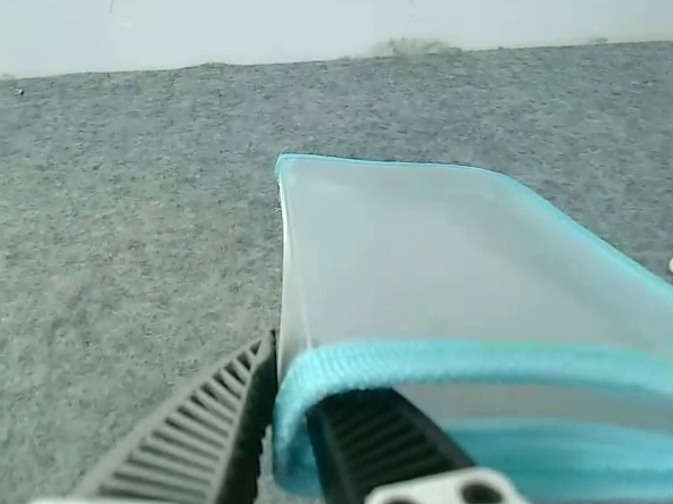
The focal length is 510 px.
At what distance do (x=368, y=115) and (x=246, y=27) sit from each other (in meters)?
0.129

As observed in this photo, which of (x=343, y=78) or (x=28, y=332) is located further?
(x=343, y=78)

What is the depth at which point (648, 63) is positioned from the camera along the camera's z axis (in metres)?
0.359

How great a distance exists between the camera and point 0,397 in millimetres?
213

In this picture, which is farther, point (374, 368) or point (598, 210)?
point (598, 210)

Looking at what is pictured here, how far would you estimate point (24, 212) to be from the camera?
0.940ft

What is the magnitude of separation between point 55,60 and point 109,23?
5.4 centimetres

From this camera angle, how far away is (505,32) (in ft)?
1.305

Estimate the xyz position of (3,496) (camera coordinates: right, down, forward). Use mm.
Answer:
(-122, 90, 185)

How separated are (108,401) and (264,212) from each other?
0.118 metres

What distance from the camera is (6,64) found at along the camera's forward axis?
15.23 inches

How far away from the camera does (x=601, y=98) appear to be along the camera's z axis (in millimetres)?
334

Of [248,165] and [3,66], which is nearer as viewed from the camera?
[248,165]

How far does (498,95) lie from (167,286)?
0.800 feet

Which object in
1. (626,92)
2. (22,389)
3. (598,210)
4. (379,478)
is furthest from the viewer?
(626,92)

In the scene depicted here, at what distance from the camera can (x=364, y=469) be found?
0.082 meters

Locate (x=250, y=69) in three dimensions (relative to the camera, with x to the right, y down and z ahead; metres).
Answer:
(-0.062, -0.132, 0.375)

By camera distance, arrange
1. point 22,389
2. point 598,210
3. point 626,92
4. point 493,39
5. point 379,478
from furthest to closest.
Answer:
point 493,39 → point 626,92 → point 598,210 → point 22,389 → point 379,478

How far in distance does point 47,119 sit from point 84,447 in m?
0.241

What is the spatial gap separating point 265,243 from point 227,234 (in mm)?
22

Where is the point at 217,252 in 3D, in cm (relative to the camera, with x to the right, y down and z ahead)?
(-6.0, 0.0, 25.8)

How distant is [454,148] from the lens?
0.309 meters

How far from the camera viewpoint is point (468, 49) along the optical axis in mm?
399
